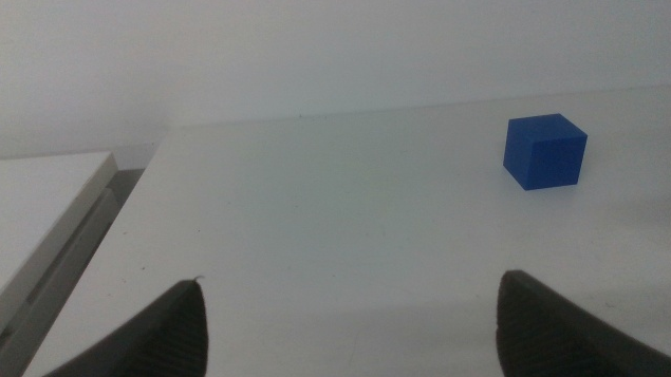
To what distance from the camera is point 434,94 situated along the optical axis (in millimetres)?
604

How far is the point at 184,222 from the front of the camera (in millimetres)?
434

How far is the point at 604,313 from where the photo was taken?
31.2 cm

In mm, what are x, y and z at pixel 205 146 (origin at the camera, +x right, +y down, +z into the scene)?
(-152, -49, 560)

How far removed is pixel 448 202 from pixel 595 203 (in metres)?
0.12

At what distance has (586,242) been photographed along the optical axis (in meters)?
0.37

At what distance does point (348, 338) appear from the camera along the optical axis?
310 mm

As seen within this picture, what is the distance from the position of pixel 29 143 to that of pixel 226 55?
0.939 ft

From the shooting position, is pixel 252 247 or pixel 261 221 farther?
pixel 261 221

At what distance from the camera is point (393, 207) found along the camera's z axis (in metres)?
0.43

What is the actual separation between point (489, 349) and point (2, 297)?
35.3 centimetres

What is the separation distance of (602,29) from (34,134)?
71.1 centimetres

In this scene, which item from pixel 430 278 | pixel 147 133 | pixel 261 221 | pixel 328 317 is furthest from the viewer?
pixel 147 133

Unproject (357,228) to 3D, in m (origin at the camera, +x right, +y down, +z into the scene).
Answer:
(0.019, 0.034, 0.407)

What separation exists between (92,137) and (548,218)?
54.1cm

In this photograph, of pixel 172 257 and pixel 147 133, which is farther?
pixel 147 133

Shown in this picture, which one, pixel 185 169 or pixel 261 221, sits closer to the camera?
pixel 261 221

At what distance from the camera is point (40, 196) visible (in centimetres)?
48.5

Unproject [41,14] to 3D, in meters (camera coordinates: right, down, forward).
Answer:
(-0.326, -0.194, 0.532)

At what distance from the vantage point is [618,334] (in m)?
0.09

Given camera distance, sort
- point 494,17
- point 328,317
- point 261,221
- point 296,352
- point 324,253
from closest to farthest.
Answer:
point 296,352, point 328,317, point 324,253, point 261,221, point 494,17

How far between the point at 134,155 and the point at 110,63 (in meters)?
0.12

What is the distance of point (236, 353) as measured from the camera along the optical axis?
30.7 centimetres
